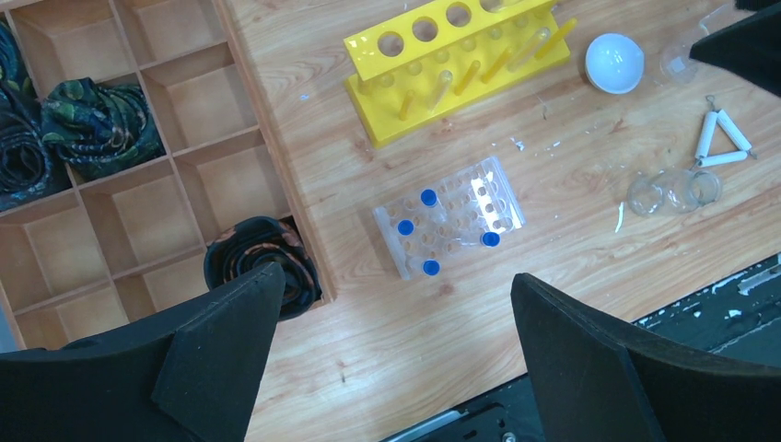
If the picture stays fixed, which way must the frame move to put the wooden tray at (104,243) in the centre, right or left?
left

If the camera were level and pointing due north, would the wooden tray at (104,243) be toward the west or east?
west

